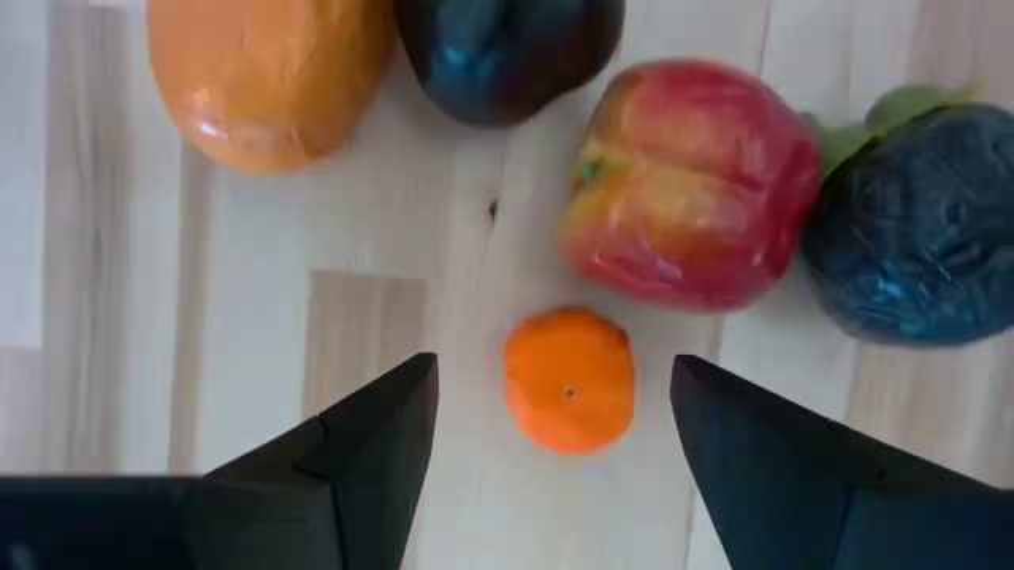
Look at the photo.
Between the red apple and the small orange near 567,361, which one has the shorter length in reality?

small orange

Picture-wise, does getting the small orange near 567,361 to the red apple require moving it down or up?

up

left or right: which way should the red apple move to be centred horizontally in the shot?

left

